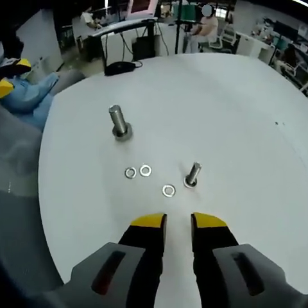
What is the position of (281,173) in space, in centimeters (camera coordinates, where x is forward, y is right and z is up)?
(17.4, 24.7, -4.0)

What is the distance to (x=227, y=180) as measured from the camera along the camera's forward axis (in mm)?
187

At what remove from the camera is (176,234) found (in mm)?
157

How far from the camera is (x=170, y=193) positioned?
0.615 feet

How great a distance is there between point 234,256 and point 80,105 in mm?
423

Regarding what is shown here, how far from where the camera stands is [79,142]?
0.25 metres

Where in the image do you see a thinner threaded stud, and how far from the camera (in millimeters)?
[192, 174], 159 millimeters

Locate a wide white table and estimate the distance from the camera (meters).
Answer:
[260,134], 0.225 meters

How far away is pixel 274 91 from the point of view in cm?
32.5

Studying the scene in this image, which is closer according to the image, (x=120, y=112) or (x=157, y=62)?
(x=120, y=112)

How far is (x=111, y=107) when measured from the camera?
0.19 meters

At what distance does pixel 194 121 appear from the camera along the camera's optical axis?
0.25m

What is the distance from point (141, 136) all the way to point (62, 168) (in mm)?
174

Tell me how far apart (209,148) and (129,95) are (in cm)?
23.3

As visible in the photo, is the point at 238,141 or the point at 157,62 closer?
the point at 238,141

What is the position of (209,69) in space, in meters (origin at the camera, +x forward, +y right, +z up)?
(0.387, 0.185, 0.307)

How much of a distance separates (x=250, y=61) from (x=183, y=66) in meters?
0.51

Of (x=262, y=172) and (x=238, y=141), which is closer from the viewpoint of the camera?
(x=262, y=172)

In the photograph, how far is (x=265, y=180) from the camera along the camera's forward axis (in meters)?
0.18
